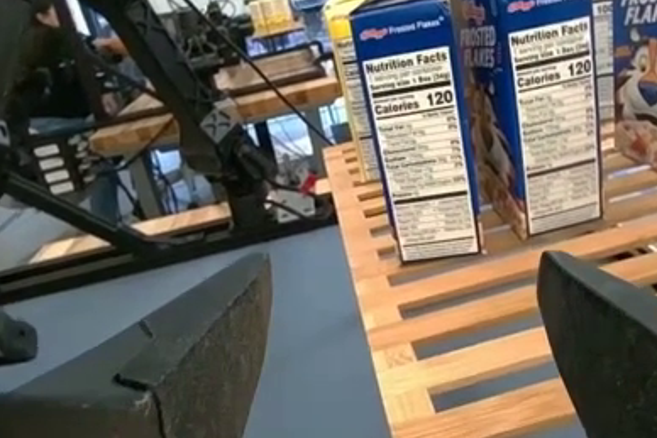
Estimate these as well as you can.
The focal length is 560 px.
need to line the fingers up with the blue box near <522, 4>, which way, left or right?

Right.

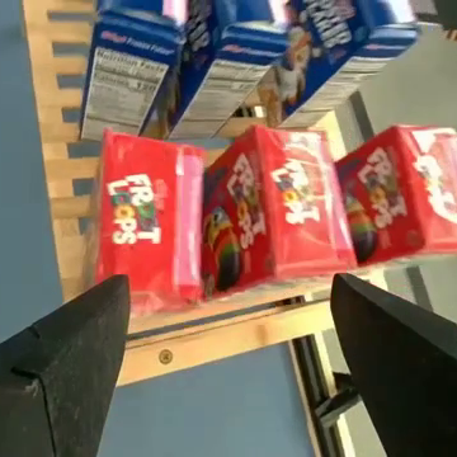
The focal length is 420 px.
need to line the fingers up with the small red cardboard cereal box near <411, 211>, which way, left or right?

Right.

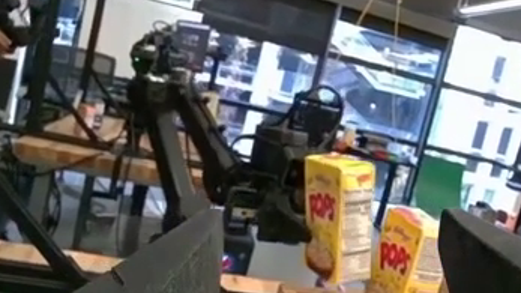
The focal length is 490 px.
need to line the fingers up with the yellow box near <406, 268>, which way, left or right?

Right.

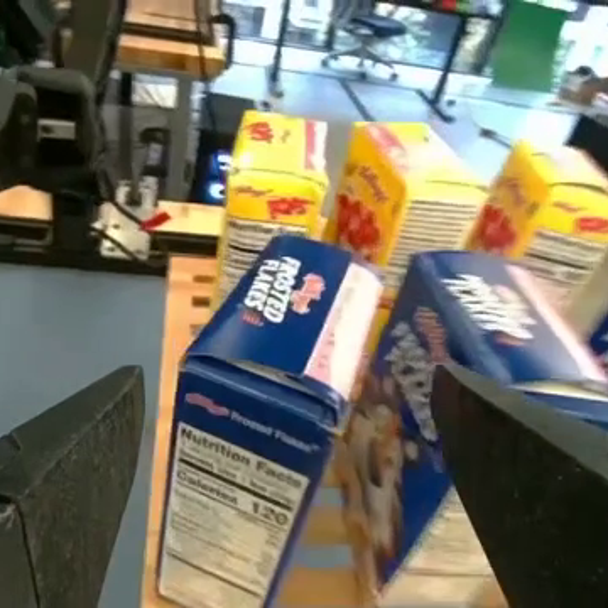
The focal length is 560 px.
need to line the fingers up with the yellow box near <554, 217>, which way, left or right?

Right.

